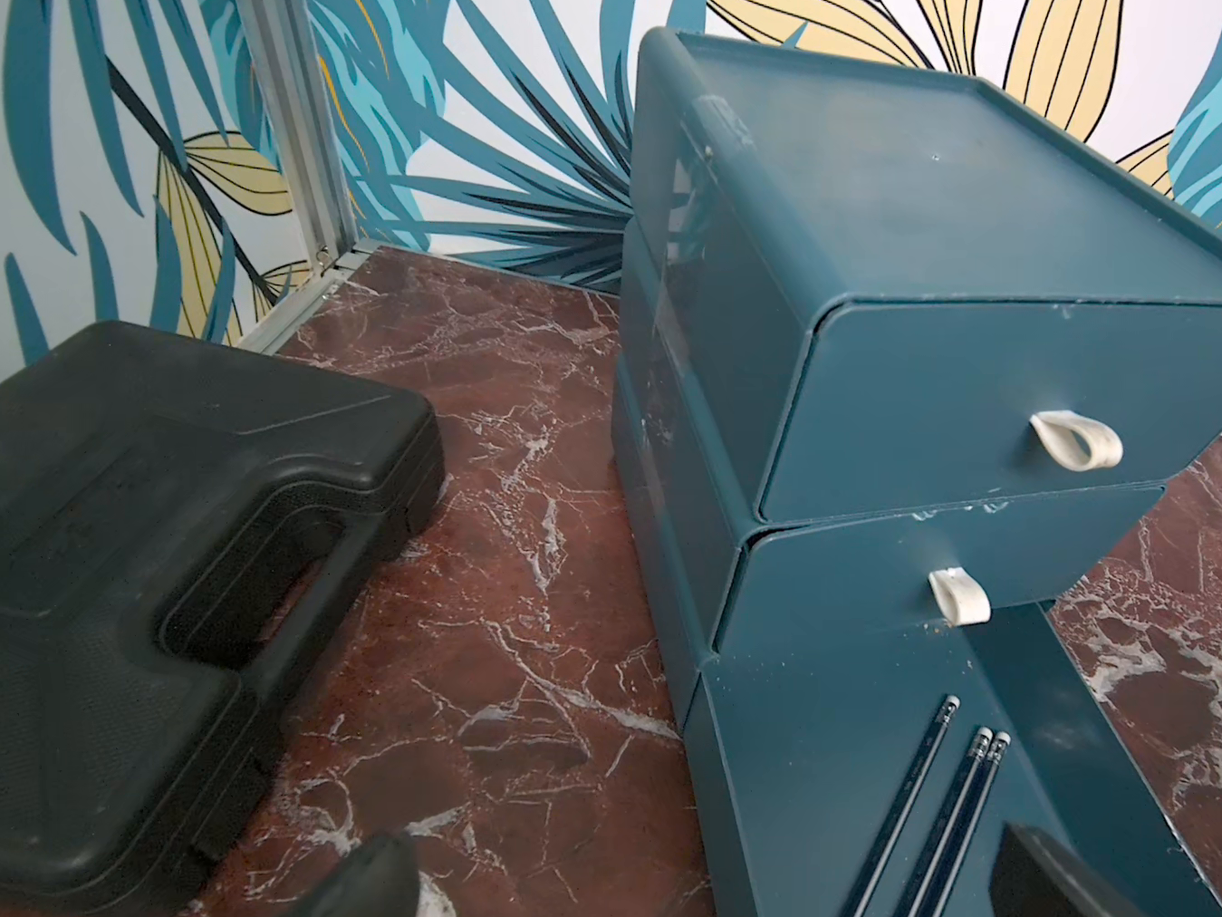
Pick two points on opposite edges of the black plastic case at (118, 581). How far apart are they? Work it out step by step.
Actual size ≈ 25.3 cm
Edges: (48, 908), (171, 335)
Size in pixels = sqrt((171 - 48)^2 + (908 - 335)^2) = 586 px
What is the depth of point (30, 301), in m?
0.338
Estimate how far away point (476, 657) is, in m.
0.308
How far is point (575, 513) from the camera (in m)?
0.380
